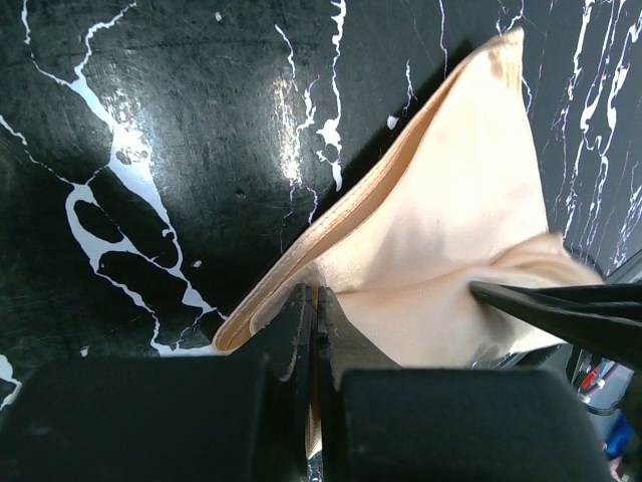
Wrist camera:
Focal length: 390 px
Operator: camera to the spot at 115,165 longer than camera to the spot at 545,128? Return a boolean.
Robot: false
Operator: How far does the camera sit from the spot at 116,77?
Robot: ~9.5 centimeters
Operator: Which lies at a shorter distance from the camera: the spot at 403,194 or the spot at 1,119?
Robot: the spot at 1,119
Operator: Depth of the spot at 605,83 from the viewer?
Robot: ~26.3 centimeters
